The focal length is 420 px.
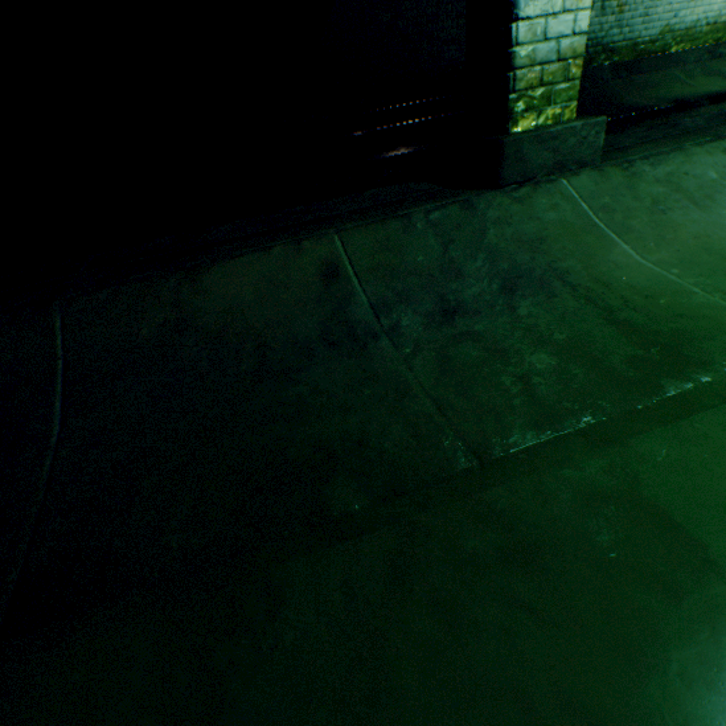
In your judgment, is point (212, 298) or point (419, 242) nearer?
point (212, 298)

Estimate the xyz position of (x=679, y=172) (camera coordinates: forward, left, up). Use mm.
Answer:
(2365, -1673, 1008)

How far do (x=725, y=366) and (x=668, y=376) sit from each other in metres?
0.18

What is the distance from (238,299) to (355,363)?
0.62 m

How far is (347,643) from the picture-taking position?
0.94 meters

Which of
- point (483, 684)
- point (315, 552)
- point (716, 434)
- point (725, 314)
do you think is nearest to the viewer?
point (483, 684)

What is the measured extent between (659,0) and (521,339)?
909 cm

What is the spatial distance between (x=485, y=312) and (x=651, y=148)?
178cm

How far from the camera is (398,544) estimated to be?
3.75 ft

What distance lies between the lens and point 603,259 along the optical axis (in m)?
1.99

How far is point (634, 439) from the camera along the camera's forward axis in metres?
1.36

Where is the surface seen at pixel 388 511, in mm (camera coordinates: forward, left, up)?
(1157, -68, -409)

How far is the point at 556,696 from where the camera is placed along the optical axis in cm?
82

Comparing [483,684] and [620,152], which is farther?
[620,152]

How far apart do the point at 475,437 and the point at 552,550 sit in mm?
351

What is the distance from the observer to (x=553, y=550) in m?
1.08

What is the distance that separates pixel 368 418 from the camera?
138 cm

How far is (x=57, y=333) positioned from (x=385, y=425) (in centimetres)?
141

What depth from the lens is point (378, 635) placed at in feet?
3.12

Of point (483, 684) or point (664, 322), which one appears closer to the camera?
point (483, 684)

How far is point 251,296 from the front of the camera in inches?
72.3

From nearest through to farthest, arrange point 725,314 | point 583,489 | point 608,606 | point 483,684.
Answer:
point 483,684
point 608,606
point 583,489
point 725,314

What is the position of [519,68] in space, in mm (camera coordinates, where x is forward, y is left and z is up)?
(2160, -757, 1437)
